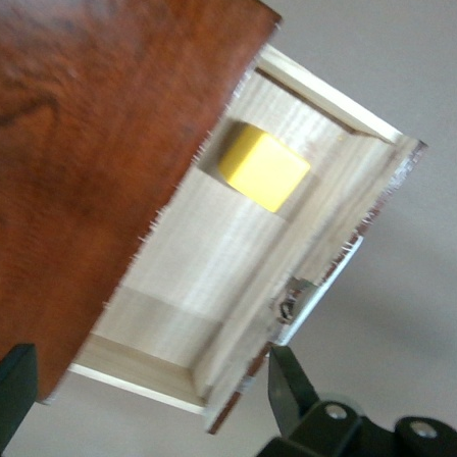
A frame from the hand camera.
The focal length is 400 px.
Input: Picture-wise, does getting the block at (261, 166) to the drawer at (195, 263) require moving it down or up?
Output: down
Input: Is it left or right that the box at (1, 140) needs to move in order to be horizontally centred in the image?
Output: right
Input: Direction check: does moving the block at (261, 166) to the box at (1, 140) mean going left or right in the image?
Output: left
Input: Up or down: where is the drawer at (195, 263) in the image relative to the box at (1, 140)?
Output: down
